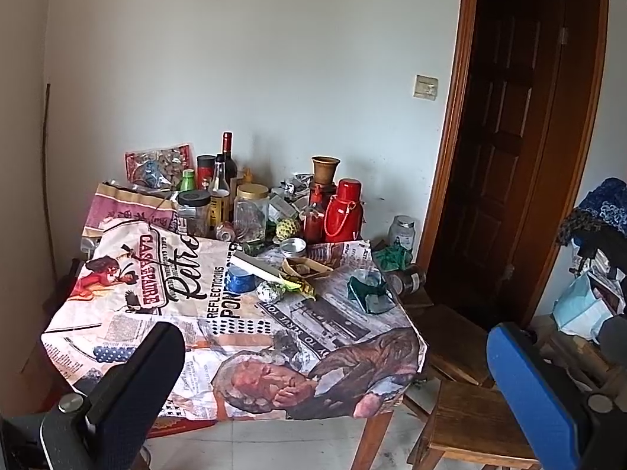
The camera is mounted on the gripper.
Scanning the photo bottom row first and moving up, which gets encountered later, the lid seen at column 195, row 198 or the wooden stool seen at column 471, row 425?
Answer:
the lid
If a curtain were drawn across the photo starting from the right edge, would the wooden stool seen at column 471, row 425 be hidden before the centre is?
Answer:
yes
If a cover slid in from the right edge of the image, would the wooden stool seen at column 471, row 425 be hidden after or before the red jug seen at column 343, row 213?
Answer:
before
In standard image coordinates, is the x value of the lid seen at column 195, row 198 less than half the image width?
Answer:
yes
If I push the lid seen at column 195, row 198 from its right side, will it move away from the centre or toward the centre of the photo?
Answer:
away from the centre
